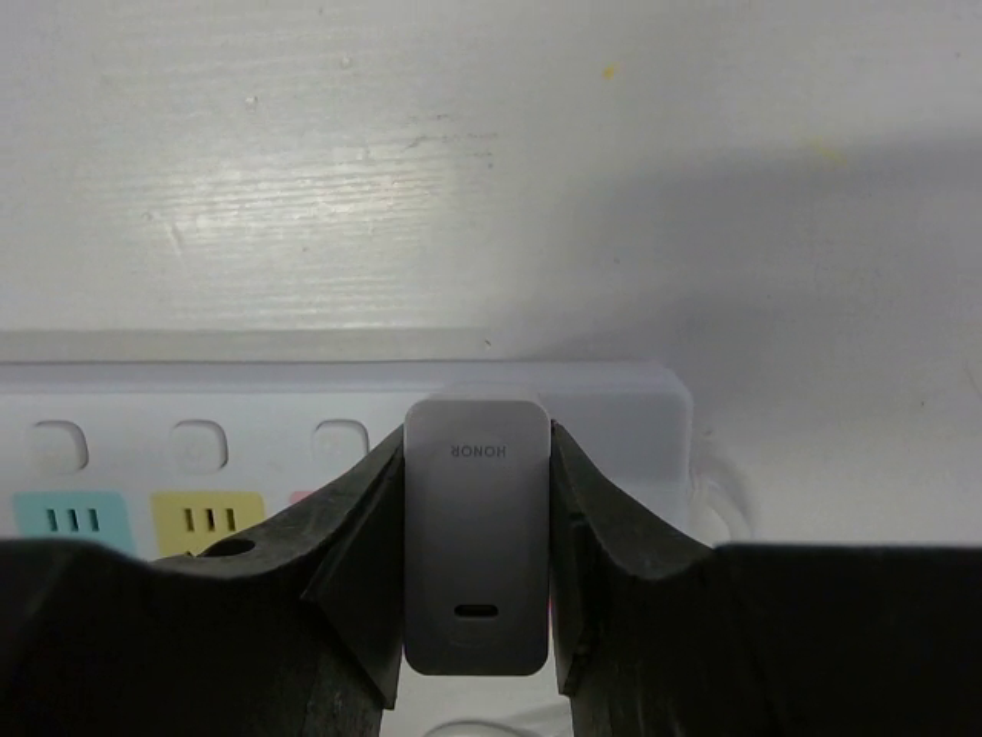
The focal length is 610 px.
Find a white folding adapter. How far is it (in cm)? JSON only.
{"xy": [479, 444], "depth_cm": 12.2}
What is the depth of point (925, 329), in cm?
19.6
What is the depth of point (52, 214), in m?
0.184
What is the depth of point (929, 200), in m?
0.185
